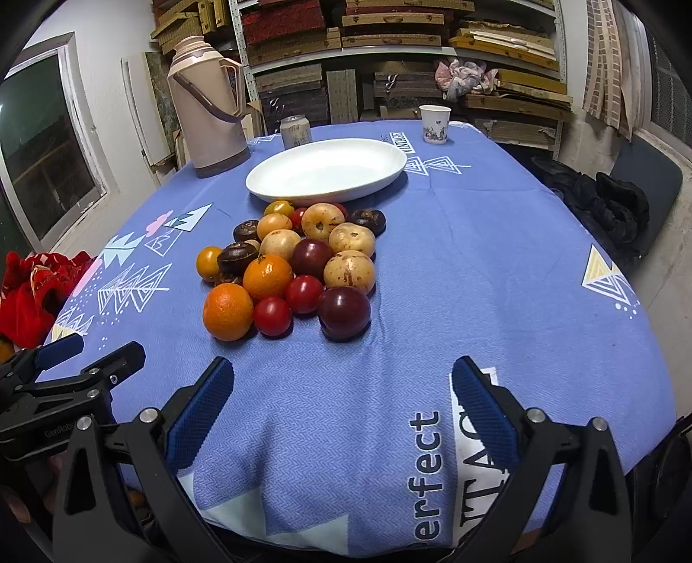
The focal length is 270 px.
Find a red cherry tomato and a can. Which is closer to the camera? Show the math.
Red cherry tomato: at (303, 292), depth ≈ 21.3 cm
Can: at (294, 127), depth ≈ 48.0 cm
Comparison: 21.3 < 48.0
Closer: red cherry tomato
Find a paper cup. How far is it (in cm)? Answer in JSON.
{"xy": [436, 116], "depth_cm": 46.1}
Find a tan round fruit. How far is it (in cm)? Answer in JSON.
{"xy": [280, 243], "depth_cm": 25.1}
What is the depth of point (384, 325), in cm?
20.6
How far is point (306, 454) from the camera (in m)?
0.140
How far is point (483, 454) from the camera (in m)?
0.120
